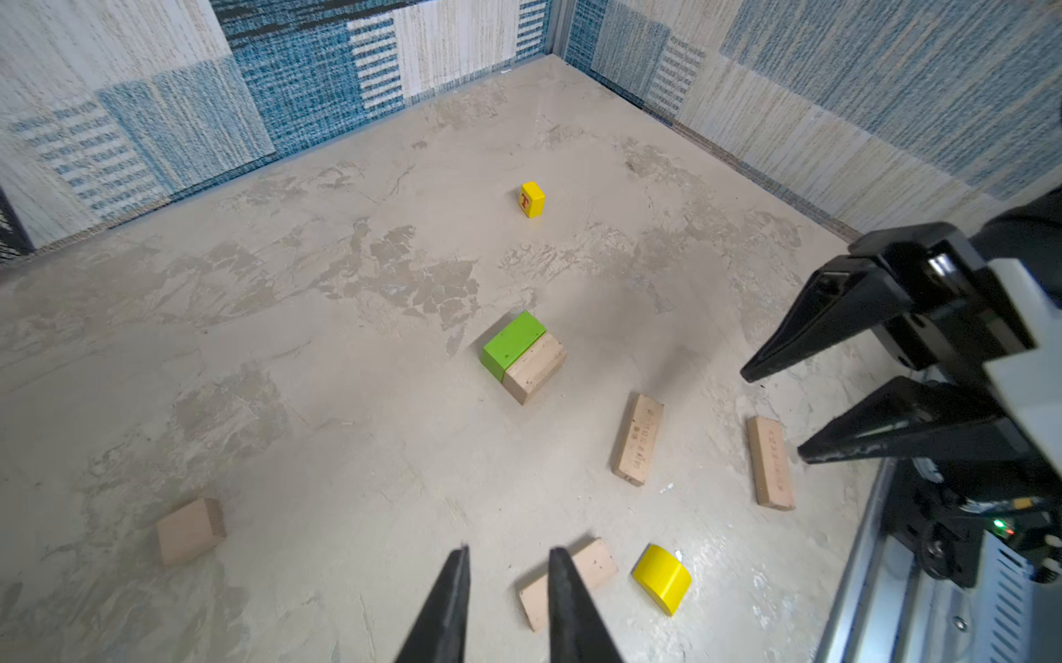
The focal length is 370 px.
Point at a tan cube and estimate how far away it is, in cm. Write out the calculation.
Location: (189, 530)
Edge pixels: (178, 507), (202, 554)
Size in the image = sqrt((202 - 178)**2 + (554 - 507)**2) = 53 px
Real size ~ 3.5 cm
Distance = focal length * real size / size in the image = 370 * 3.5 / 53 = 24.4 cm
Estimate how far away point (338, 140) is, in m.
0.516
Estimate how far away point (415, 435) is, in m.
0.329
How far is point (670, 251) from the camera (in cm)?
48.6
